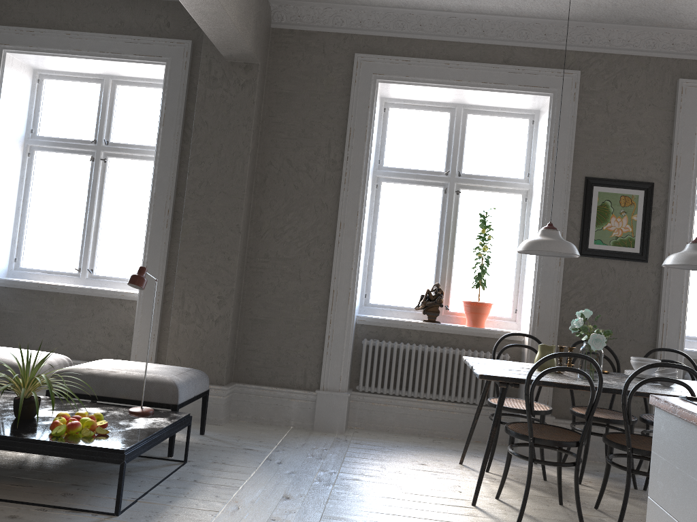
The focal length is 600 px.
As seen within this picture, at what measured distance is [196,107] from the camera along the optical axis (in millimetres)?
4651

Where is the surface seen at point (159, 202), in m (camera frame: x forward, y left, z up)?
(4.81, 1.71, 0.47)

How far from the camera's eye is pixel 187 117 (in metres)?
4.86

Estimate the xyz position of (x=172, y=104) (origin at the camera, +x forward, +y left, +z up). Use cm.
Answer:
(484, 162, 126)

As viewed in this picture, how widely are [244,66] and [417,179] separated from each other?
5.43 feet

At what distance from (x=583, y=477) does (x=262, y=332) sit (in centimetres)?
256

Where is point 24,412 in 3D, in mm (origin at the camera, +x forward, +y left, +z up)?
(3054, 1771, -767)

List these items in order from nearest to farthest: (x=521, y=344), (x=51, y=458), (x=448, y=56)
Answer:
(x=51, y=458) → (x=521, y=344) → (x=448, y=56)

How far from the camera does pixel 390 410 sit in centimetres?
484

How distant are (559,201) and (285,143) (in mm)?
2189

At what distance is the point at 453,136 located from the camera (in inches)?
201

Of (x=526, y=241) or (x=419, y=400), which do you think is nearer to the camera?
(x=526, y=241)

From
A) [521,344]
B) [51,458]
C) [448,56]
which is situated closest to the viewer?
[51,458]

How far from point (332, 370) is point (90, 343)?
209cm

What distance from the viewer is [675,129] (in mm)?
4606

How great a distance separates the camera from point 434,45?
4.78m

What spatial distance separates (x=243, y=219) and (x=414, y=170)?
4.95 feet

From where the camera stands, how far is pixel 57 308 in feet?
16.6

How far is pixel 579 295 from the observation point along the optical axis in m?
4.62

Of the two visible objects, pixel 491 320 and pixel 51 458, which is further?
pixel 491 320

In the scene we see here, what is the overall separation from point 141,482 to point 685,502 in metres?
2.57

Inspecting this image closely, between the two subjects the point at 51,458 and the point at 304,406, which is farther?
the point at 304,406

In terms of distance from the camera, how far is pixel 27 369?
10.3 feet
